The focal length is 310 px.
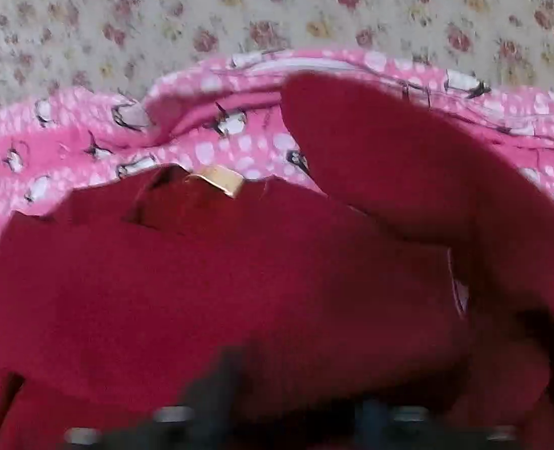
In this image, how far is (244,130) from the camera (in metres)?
0.285

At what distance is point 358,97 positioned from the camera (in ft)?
0.540

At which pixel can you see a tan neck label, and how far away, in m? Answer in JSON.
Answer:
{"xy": [217, 180], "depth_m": 0.232}

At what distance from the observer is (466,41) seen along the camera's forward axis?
0.231 metres

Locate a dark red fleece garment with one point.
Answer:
[231, 281]

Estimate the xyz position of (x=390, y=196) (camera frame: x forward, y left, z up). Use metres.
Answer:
(0.162, -0.061, 0.017)

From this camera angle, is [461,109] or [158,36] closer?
[461,109]

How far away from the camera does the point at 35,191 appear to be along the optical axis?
0.338 metres

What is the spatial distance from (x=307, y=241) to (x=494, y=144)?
0.708 feet

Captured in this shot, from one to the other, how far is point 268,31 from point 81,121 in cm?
24.3

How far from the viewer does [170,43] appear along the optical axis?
291 mm

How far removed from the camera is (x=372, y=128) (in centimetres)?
16.1

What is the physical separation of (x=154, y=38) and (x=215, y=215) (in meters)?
0.244

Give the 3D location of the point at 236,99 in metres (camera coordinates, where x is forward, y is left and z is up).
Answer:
(0.275, 0.037, 0.119)

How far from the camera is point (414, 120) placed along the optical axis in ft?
0.436

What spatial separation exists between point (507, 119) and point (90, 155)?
0.470 m

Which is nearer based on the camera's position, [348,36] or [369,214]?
[369,214]

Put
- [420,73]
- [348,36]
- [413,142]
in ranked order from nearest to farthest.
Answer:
[413,142] → [420,73] → [348,36]

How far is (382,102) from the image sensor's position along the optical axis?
0.488 ft
